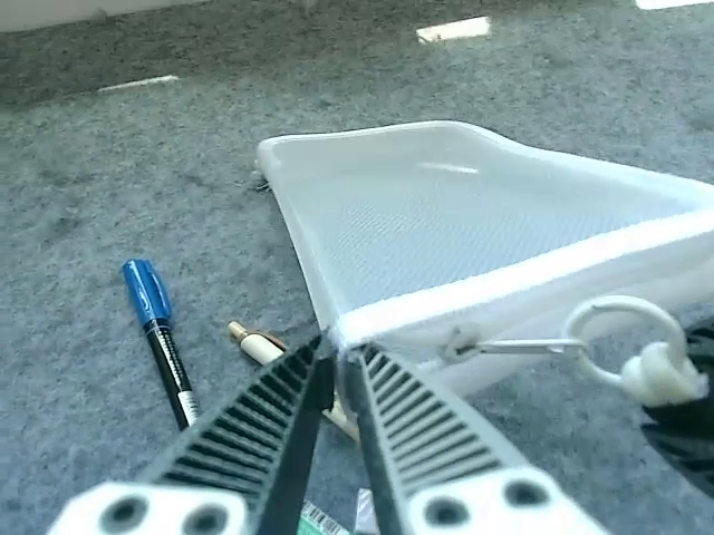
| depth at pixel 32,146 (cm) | 42.3 |
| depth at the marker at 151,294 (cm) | 33.1 |
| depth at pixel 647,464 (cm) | 27.6 |
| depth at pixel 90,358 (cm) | 31.4 |
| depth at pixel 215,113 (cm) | 44.9 |
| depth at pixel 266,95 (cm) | 46.3 |
